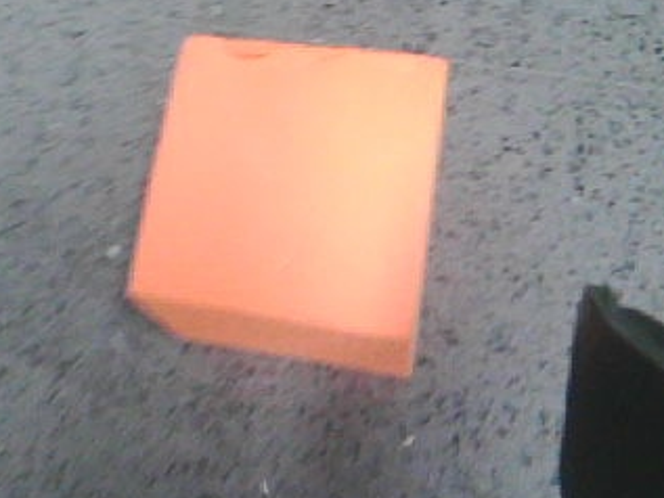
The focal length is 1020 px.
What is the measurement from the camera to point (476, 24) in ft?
0.950

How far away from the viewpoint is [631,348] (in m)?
0.100

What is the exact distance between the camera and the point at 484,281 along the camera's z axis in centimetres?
27.1

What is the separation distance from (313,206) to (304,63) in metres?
0.034

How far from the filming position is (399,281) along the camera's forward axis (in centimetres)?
21.2

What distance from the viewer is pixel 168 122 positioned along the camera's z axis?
0.225 m

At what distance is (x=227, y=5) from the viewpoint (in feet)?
0.976

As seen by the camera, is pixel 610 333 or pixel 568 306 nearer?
pixel 610 333

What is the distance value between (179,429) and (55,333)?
0.043m

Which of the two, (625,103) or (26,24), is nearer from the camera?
(625,103)

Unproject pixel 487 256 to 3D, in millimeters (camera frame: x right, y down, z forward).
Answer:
(40, 2, 272)

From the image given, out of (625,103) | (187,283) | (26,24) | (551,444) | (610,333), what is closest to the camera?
(610,333)

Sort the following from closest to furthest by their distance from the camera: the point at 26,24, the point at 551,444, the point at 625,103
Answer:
1. the point at 551,444
2. the point at 625,103
3. the point at 26,24

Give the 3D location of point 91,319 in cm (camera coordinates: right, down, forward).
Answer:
(-6.5, 1.9, 27.6)

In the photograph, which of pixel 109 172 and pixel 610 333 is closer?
pixel 610 333

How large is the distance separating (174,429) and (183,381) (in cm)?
1.2

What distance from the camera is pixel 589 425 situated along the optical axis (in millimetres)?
108

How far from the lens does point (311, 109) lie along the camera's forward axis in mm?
223

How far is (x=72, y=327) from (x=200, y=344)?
0.117 ft

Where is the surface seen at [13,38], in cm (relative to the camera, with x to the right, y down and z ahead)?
(-9.6, -6.3, 30.0)

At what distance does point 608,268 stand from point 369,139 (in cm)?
8.3

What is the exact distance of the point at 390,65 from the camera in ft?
0.737

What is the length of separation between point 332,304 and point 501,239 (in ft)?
0.253
